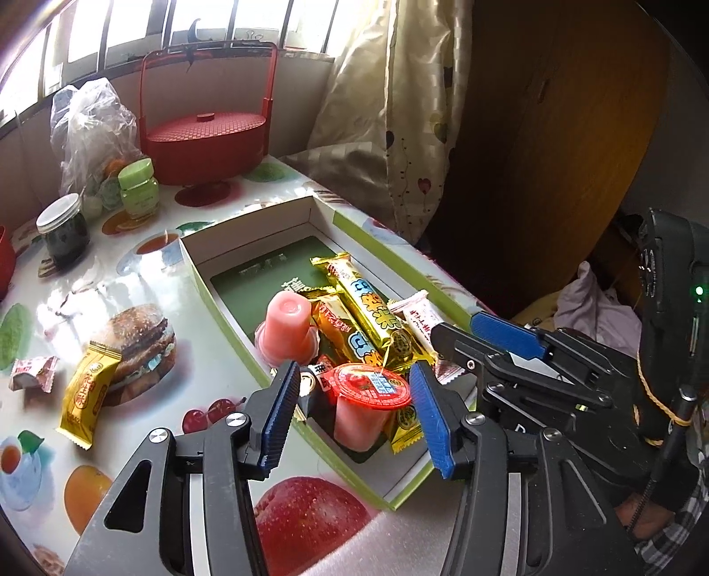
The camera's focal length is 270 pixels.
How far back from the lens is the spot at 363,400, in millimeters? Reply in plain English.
The spot at 363,400 lies at roughly 125 mm from the camera.

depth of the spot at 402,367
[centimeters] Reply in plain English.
Relative to the camera, the spot at 402,367 sits at a depth of 16.7 cm.

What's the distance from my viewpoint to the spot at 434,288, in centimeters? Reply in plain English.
The spot at 434,288 lies at roughly 21.6 cm from the camera.

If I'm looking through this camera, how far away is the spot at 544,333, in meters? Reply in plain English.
The spot at 544,333 has a depth from the camera of 0.145 m.

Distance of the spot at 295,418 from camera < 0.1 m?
No

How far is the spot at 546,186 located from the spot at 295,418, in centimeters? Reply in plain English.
The actual distance between the spot at 546,186 and the spot at 295,418 is close to 88.6 cm.

